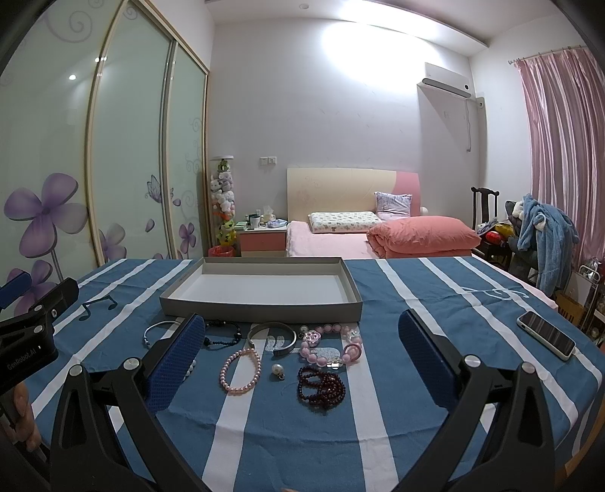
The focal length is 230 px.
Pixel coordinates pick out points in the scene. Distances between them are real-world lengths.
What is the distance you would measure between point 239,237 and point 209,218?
509 mm

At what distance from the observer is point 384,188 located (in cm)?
236.0

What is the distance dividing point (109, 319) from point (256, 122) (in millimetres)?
2394

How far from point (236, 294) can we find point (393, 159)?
247.9 centimetres

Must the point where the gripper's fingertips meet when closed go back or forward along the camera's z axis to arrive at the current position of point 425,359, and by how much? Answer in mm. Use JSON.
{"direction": "back", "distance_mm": 53}

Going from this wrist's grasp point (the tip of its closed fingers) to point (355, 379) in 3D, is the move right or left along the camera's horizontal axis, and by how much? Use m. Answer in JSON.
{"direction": "right", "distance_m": 0.060}

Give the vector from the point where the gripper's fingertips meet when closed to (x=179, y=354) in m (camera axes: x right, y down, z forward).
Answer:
(-0.052, 0.008, -0.050)

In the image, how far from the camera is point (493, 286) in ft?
1.316

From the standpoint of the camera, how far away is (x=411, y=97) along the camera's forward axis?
2.147 m

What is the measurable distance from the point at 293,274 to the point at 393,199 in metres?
2.108

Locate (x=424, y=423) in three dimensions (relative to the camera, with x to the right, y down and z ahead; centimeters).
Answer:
(11.9, 17.3, 15.4)

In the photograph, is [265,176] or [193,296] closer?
[193,296]

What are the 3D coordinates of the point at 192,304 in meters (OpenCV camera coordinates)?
(-0.170, 0.090, 0.327)

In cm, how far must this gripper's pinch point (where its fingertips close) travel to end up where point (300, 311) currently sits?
20.6

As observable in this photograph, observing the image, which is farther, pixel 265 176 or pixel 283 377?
pixel 265 176

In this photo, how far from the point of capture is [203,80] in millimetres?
1916

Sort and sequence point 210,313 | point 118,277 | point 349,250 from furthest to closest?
point 349,250
point 118,277
point 210,313

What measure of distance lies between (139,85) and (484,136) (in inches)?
147.78

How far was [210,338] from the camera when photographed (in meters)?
0.297

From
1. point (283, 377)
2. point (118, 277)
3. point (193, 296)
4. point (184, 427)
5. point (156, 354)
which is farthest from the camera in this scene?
point (118, 277)

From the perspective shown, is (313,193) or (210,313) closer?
(210,313)

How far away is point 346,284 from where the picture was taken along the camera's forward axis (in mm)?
445

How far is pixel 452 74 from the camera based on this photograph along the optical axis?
188.2cm

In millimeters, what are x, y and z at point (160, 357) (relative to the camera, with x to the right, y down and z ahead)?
(-53, 42, 69)

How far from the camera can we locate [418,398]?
18.7 centimetres

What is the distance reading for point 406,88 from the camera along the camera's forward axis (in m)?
2.118

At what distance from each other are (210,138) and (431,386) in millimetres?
2683
